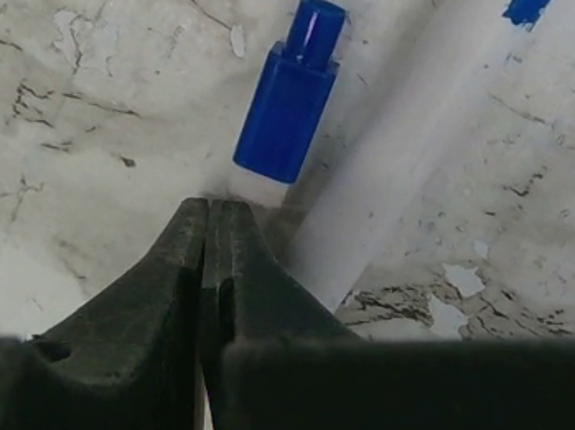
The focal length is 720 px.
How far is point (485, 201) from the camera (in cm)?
14.0
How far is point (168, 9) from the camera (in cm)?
13.9
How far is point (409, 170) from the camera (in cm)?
13.1
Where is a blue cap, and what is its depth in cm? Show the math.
Position in the image: (287, 101)
Opposite edges: (262, 173), (326, 2)
Span in the image = √((326 − 262)² + (173 − 2)²) = 183 px
Physical span ≈ 3.5 cm
Depth = focal length × physical span / span in the image = 720 × 3.5 / 183 = 13.8 cm
